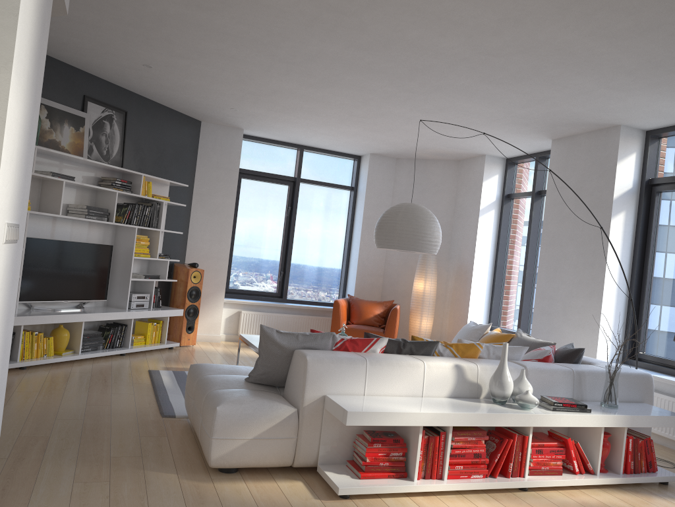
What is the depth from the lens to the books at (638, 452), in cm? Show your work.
Edges: (637, 436), (639, 473)
Physical size across the view ≈ 26.3 cm
Size in pixels = √((639 - 637)² + (473 - 436)²) = 37 px
Focal length ≈ 580 px
Depth = focal length · physical size / size in pixels = 580 · 26.3 / 37 = 412.3 cm
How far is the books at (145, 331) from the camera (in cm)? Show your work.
Edges: (146, 321), (146, 344)
Physical size across the view ≈ 27.7 cm
Size in pixels = 344 - 321 = 23 px
Depth = focal length · physical size / size in pixels = 580 · 27.7 / 23 = 698.5 cm
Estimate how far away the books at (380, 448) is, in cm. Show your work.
Edges: (356, 442), (406, 451)
Physical size across the view ≈ 30.4 cm
Size in pixels = √((406 - 356)² + (451 - 442)²) = 51 px
Depth = focal length · physical size / size in pixels = 580 · 30.4 / 51 = 345.7 cm
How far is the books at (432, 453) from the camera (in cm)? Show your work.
Edges: (432, 429), (432, 479)
Physical size across the view ≈ 30.6 cm
Size in pixels = 479 - 429 = 50 px
Depth = focal length · physical size / size in pixels = 580 · 30.6 / 50 = 355.0 cm
